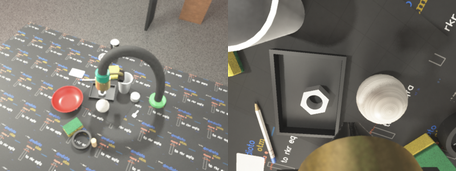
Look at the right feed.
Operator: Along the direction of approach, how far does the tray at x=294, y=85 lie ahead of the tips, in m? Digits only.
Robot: 0.090
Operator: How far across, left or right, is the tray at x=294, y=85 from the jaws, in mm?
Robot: 83 left
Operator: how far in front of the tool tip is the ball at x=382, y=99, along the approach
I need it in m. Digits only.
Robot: 0.029
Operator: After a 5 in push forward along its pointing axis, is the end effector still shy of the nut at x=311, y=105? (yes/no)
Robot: No
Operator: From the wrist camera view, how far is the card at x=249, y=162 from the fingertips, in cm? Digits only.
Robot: 27.2
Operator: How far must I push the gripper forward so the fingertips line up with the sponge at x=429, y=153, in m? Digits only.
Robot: 0.067
